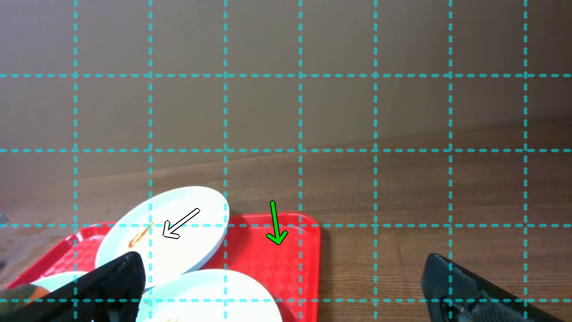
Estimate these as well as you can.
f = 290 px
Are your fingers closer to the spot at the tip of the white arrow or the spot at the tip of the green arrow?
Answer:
Looks like the spot at the tip of the green arrow.
